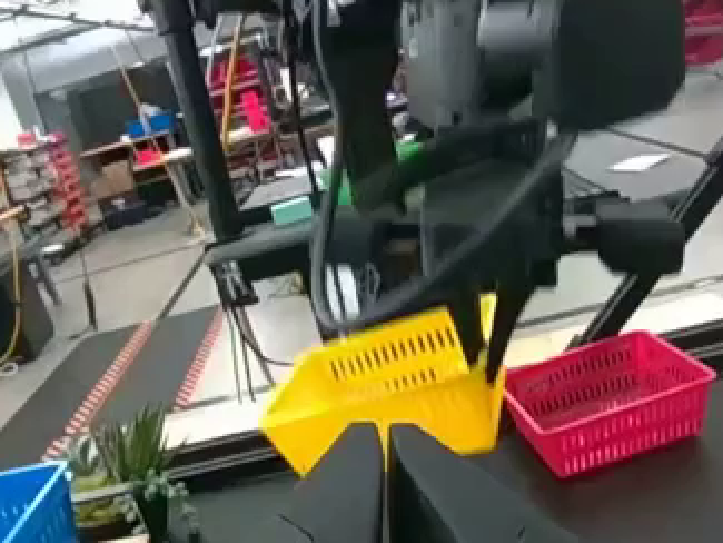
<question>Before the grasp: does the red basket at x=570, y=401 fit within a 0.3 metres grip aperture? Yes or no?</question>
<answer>Yes.</answer>
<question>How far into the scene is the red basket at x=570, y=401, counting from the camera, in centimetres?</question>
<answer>68.1 centimetres.</answer>
